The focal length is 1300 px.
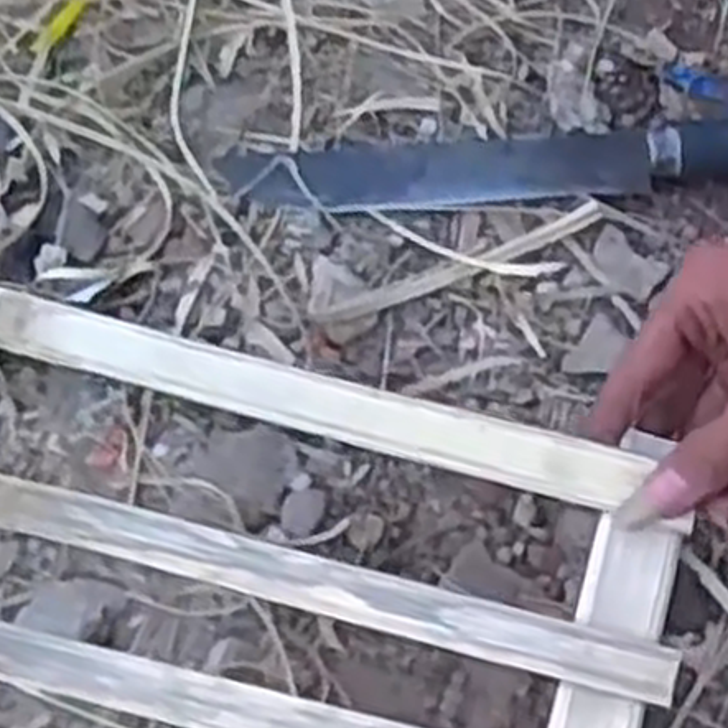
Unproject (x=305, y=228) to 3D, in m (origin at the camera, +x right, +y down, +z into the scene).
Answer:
(-0.024, -0.057, 0.544)

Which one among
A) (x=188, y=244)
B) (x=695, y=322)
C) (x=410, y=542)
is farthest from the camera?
(x=188, y=244)

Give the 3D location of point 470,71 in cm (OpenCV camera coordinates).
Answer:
(4.6, -12.7, 56.0)

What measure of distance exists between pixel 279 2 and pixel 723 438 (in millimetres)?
297

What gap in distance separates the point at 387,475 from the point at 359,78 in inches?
7.36

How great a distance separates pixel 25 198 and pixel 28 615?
0.17m

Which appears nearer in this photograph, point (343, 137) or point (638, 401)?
point (638, 401)

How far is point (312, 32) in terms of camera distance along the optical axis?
0.59 meters

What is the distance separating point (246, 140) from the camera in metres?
0.56

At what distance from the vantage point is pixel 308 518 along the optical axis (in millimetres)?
496

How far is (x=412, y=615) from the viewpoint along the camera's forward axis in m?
0.44

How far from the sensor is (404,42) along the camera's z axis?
1.912 feet

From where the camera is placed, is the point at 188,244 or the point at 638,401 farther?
the point at 188,244

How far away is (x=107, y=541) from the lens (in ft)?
1.54

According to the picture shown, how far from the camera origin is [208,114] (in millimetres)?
573

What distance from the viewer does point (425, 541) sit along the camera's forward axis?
497 millimetres

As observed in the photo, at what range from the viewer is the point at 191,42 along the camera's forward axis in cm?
58.3

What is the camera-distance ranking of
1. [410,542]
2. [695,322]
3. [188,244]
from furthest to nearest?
[188,244] > [410,542] > [695,322]

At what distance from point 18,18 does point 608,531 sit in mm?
355

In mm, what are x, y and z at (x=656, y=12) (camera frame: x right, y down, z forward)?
(136, -165, 593)

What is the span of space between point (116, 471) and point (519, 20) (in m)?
0.27

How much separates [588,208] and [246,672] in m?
0.23

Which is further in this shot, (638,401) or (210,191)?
(210,191)
